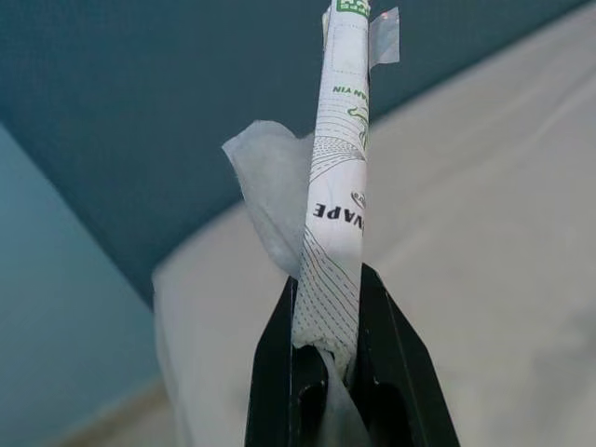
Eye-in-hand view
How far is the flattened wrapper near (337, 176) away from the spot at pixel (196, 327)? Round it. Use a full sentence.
The Euclidean distance from the flattened wrapper near (337, 176) to the spot at pixel (196, 327) measures 11 in.
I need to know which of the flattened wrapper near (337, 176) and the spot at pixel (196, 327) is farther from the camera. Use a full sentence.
Of the pair the flattened wrapper near (337, 176) and the spot at pixel (196, 327), the one farther out is the spot at pixel (196, 327).
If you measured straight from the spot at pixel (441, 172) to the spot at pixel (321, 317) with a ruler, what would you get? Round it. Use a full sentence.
The distance separating the spot at pixel (441, 172) and the spot at pixel (321, 317) is roughly 16 in.
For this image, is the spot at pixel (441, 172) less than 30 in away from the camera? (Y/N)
Y
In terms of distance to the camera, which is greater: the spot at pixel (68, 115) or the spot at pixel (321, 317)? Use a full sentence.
Between the spot at pixel (68, 115) and the spot at pixel (321, 317), the object deeper in the scene is the spot at pixel (68, 115).
